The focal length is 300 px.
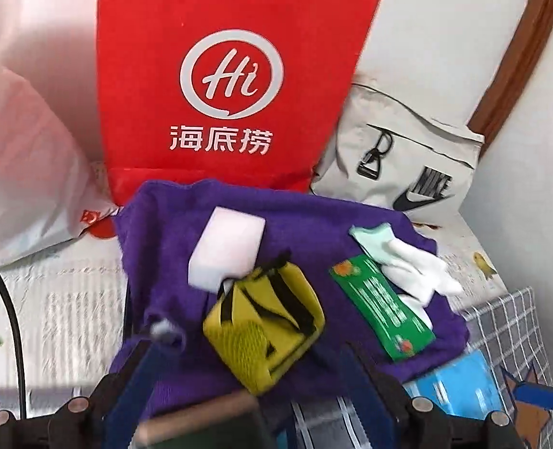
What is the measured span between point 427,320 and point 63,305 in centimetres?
35.8

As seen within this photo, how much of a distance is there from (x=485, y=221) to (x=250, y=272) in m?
0.660

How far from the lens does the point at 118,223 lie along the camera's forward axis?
0.885 feet

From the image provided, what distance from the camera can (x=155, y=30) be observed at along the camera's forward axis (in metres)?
0.175

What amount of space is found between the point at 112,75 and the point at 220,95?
0.093 m

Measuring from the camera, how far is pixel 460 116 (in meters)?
0.554

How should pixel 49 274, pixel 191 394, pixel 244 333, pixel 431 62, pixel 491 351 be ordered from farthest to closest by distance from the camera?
pixel 431 62, pixel 491 351, pixel 49 274, pixel 244 333, pixel 191 394

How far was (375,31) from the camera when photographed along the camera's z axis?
0.356 metres

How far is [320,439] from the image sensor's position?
187 mm

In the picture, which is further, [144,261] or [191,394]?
[144,261]

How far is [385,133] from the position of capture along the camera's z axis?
0.337 m

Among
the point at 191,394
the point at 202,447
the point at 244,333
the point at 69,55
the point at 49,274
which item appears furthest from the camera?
the point at 69,55

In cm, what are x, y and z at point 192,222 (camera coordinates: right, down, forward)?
(-8.5, -0.3, 29.2)

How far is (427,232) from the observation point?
0.447m

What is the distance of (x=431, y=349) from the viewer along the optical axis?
0.249 m

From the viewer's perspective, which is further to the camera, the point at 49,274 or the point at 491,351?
the point at 491,351

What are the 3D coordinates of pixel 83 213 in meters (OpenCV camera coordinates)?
(-0.195, -0.018, 0.256)

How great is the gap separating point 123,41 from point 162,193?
155 millimetres

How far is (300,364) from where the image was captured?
20.8 cm

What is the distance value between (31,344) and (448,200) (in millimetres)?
563

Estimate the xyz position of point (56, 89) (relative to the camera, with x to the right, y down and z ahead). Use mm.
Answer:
(-254, -178, 256)

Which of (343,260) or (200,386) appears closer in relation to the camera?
(200,386)

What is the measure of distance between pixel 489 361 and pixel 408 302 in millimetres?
181
